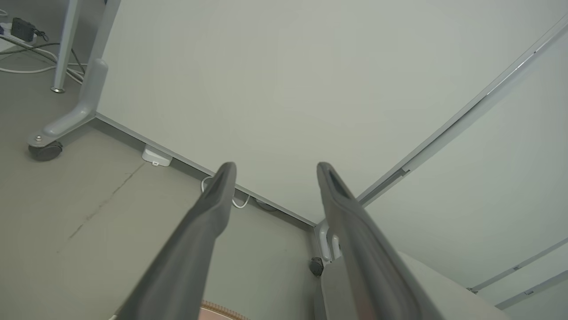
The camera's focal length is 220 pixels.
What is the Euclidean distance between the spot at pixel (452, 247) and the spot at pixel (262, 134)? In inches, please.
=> 45
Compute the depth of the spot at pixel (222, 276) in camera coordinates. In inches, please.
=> 24
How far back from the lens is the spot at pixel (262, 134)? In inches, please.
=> 28
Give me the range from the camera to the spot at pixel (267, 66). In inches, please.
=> 24
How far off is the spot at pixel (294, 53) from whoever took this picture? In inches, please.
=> 23
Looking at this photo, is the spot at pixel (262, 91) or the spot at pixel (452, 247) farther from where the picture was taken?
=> spot at pixel (452, 247)
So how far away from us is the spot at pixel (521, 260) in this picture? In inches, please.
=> 46
